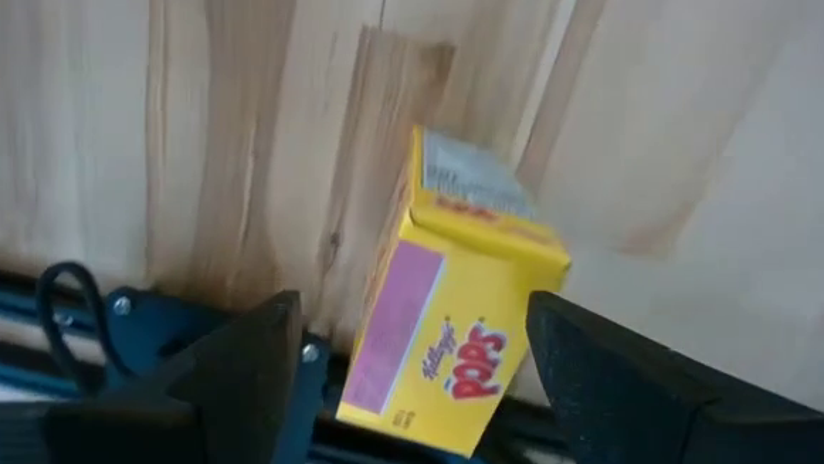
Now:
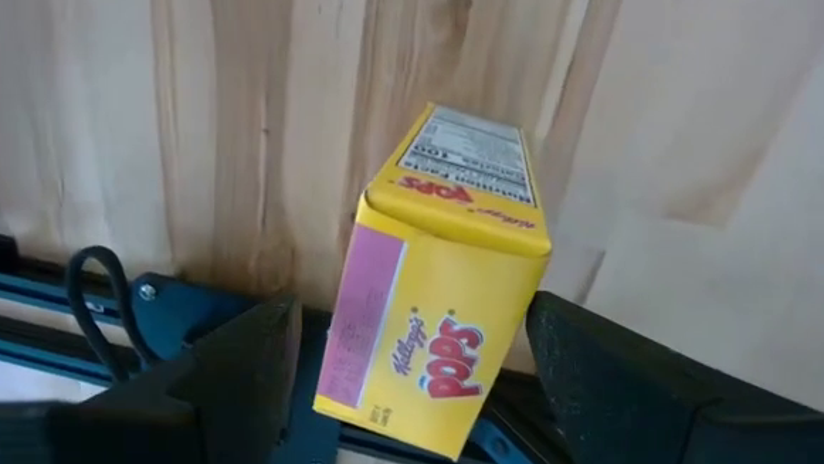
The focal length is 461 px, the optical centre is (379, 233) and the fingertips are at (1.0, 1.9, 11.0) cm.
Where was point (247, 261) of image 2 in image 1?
[225, 278]
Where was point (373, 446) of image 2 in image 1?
[341, 462]
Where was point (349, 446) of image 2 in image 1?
[318, 462]
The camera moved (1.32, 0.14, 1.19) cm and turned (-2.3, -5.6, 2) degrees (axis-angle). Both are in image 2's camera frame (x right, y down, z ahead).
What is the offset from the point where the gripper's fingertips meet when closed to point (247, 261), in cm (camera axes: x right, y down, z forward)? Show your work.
In image 1: (225, 278)
Lens distortion: small
Corrected for the turn = (225, 278) rotated by (2.3, 5.6, -2) degrees = (275, 263)
Parallax in x = 275 - 247 = 28 px
Pixels from centre = 275 - 379 = -104 px
Depth = (focal length × move right - pixels from centre × move ahead) / parallax = (461 × 1.32 - (-104) × 1.19) / 28 = (608.52 - (-123.76)) / 28 = 732.28 / 28 = 26.2 cm
Right of the camera = (x - centre x) × depth / focal length = (247 - 379) × 26.2 / 461 = -7.5 cm
Down from the camera = (y - centre y) × depth / focal length = (261 - 233) × 26.2 / 461 = 1.6 cm
From the fingertips = (right, down, depth) - fingertips = (-7.5, 1.6, 26.2) - (1.0, 1.9, 11.0) = (-8.5, -0.3, 15.2) cm
Is that point where the fingertips would close? no
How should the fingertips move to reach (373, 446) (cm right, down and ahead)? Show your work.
In image 1: (341, 462)
Lens distortion: small
Corrected for the turn = (341, 462) rotated by (2.3, 5.6, -2) degrees = (394, 439)
Parallax in x = 394 - 373 = 21 px
Pixels from centre = 394 - 379 = 15 px
Depth = (focal length × move right - pixels from centre × move ahead) / parallax = (461 × 1.32 - 15 × 1.19) / 21 = (608.52 - 17.85) / 21 = 590.67 / 21 = 28.1 cm
Right of the camera = (x - centre x) × depth / focal length = (373 - 379) × 28.1 / 461 = -0.4 cm
Down from the camera = (y - centre y) × depth / focal length = (446 - 233) × 28.1 / 461 = 13.0 cm
From the fingertips = (right, down, depth) - fingertips = (-0.4, 13.0, 28.1) - (1.0, 1.9, 11.0) = (-1.4, 11.1, 17.1) cm
Is that point where the fingertips would close? no
